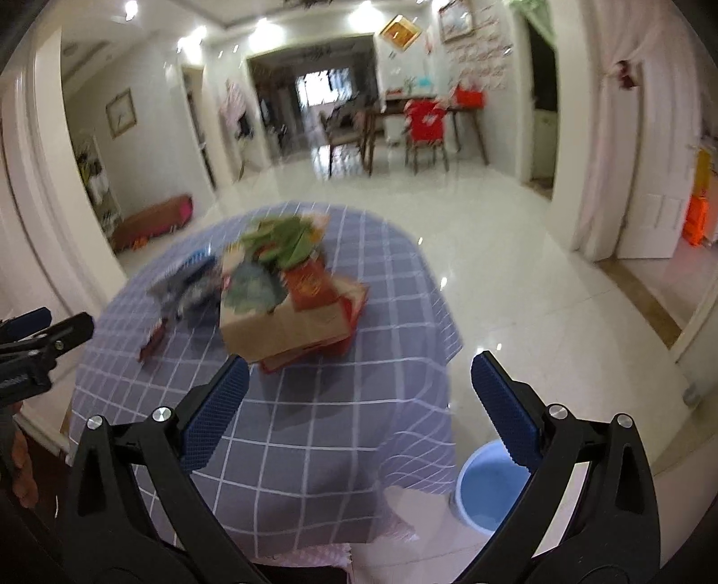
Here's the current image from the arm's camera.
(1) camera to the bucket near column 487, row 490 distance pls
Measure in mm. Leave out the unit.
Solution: 548
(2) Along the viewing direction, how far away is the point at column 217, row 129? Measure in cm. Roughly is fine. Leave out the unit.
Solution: 329
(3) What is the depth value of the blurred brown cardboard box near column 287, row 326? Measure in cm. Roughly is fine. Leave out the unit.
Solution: 21
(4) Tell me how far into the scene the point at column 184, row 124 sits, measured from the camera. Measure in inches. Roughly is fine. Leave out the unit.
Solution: 95
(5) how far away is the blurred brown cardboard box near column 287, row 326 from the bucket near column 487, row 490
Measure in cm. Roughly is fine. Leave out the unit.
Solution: 78
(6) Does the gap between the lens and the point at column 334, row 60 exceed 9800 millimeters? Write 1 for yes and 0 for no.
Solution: 0
